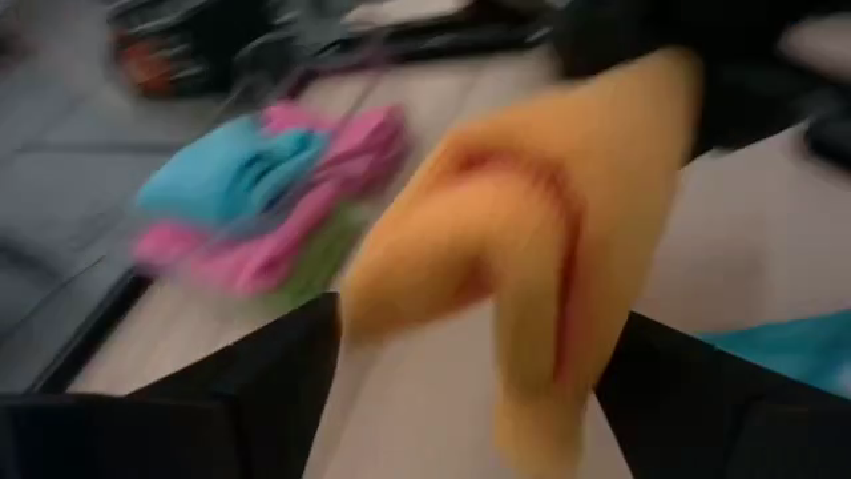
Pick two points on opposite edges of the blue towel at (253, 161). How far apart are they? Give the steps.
True size ≈ 12.5 cm
Edge pixels: (159, 217), (308, 129)
Apparent size = √((308 - 159)² + (217 - 129)²) = 173 px
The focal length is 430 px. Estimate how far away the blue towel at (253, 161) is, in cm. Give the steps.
Depth = focal length · true size / apparent size = 430 · 12.5 / 173 = 31.1 cm
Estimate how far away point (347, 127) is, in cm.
39.3
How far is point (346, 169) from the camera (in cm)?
37.6
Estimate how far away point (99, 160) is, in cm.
275.9
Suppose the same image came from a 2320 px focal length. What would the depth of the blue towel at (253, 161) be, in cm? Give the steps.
Depth = focal length · true size / apparent size = 2320 · 12.5 / 173 = 167.6 cm
